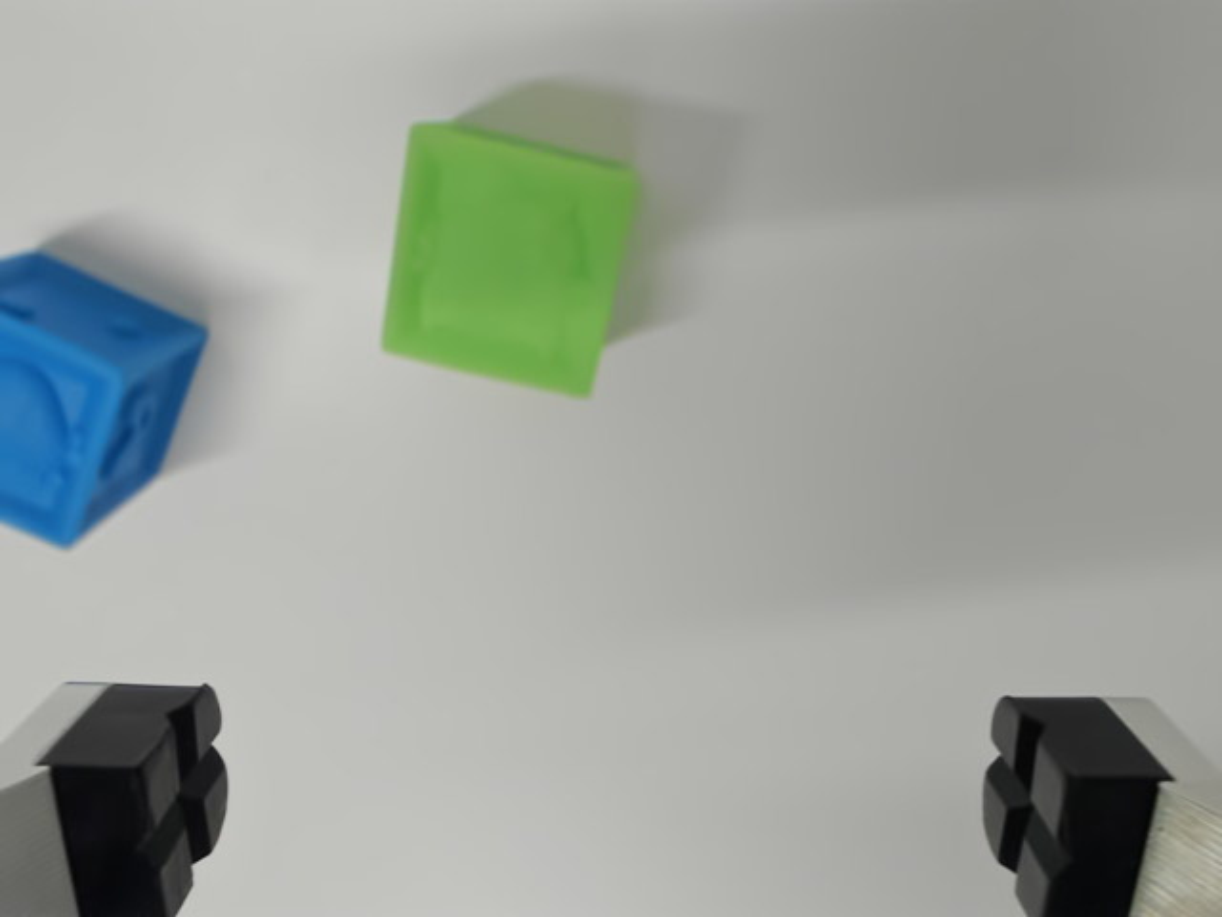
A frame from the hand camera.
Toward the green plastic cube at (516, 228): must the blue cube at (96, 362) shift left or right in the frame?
Right
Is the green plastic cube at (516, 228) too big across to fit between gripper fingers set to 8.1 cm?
No
